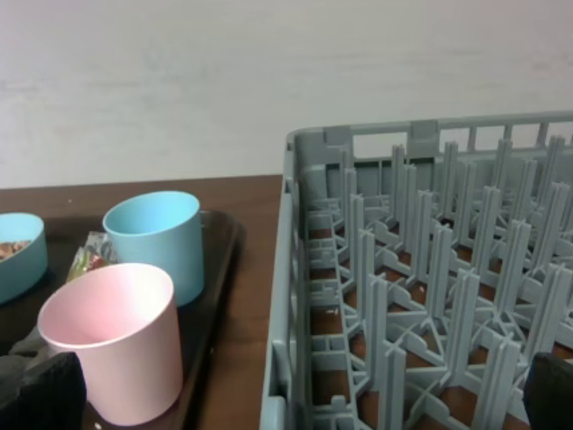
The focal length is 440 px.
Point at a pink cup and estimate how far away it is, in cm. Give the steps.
Position in the image: (107, 318)
Opposite edges: (83, 275), (174, 400)
Size in the image = sqrt((174 - 83)^2 + (400 - 275)^2) = 155 px
True size: about 10.0 cm
Depth = focal length * true size / size in the image = 440 * 10.0 / 155 = 28.4 cm
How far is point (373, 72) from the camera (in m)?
0.55
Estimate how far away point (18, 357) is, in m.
0.34
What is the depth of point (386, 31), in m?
0.53
